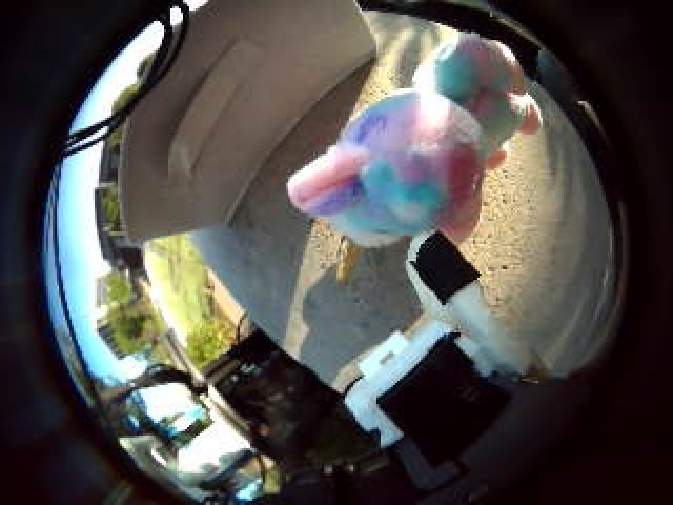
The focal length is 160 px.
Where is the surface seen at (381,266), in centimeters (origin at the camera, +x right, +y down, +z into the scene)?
(4.4, 1.7, 14.9)

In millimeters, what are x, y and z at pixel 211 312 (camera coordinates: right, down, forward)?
(-1864, 961, 1929)

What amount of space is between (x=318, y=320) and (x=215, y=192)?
0.213 m

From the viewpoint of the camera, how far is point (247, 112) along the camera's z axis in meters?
0.099

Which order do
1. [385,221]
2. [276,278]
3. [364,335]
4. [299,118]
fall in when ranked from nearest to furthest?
[385,221] → [299,118] → [364,335] → [276,278]

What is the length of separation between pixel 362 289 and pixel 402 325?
0.059 metres

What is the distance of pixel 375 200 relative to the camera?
5.1cm

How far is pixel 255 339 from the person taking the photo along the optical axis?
348 millimetres

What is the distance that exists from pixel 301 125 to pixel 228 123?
3.09 inches

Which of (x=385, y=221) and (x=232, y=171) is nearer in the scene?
(x=385, y=221)

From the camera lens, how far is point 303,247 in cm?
18.2

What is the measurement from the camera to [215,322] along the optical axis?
1663 mm

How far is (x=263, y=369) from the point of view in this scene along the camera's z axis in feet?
1.345

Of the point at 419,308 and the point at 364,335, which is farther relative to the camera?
the point at 364,335

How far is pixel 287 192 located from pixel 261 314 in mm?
230

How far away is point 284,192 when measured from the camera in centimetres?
17.5

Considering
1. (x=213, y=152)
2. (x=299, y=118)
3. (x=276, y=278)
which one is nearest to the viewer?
(x=213, y=152)

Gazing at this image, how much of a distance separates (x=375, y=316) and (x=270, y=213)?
0.176 meters

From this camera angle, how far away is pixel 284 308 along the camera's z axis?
23.3 centimetres

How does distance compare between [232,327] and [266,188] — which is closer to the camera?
[266,188]

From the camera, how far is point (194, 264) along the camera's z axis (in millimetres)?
1713

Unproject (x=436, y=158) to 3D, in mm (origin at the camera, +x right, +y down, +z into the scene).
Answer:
(26, -23, 33)

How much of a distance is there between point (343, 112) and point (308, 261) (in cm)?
16.4
